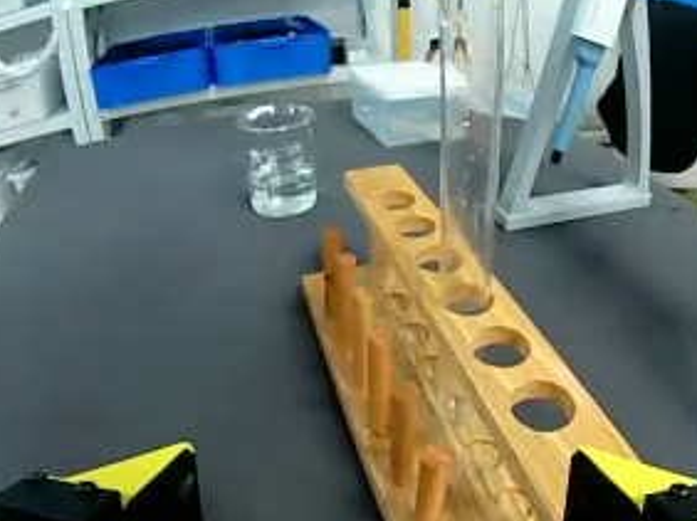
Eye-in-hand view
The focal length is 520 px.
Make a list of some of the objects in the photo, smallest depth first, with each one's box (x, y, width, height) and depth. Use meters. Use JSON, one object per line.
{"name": "glass beaker", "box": [240, 104, 76, 113], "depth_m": 0.398}
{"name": "blue plastic bin", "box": [91, 30, 119, 79], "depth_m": 1.560}
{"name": "blue plastic bin", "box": [213, 15, 118, 71], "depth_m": 1.636}

